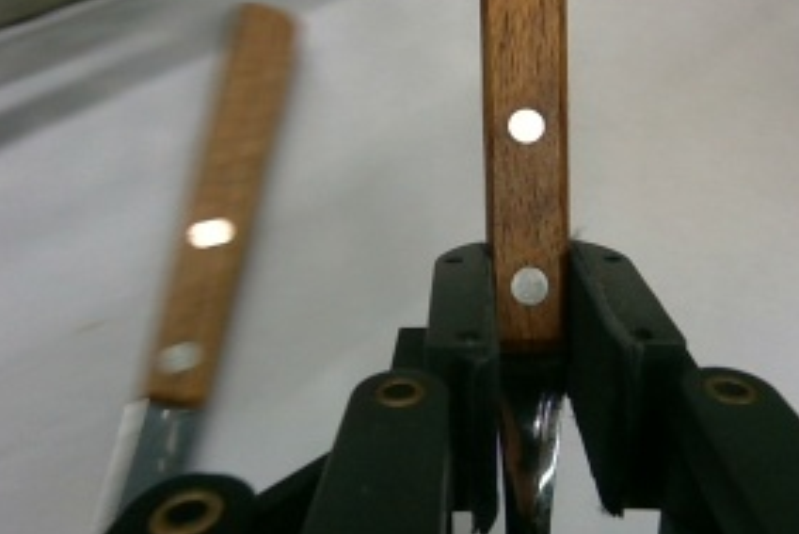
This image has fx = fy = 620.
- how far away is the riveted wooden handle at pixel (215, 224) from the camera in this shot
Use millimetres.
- 137 mm
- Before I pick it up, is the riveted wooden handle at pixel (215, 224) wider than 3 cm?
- no
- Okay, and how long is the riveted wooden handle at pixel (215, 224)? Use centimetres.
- 10 cm
